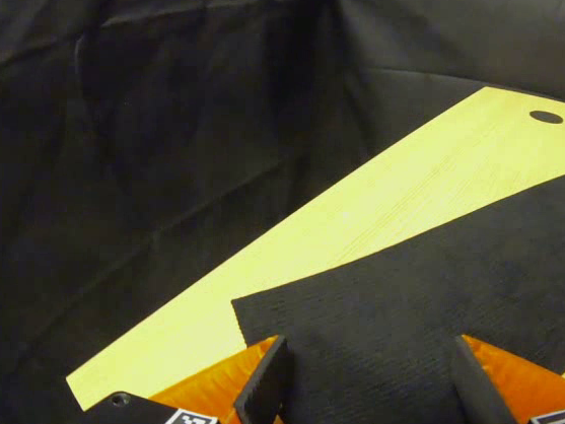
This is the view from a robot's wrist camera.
Pixel [297, 322] — depth in centimeters? Answer in a sentence.
Looking through the camera, pixel [297, 322] is about 16 centimeters away.
For this image, determine the depth of pixel [431, 200]. [centimeters] Answer in a sentence.
Pixel [431, 200] appears at a camera distance of 22 centimeters.
depth of pixel [449, 358]
[centimeters] Answer in a sentence.
In camera coordinates, pixel [449, 358] has a depth of 11 centimeters.
Distance of pixel [329, 70] from the lens in centimeters? Answer in a sentence.
From the lens, pixel [329, 70] is about 65 centimeters away.
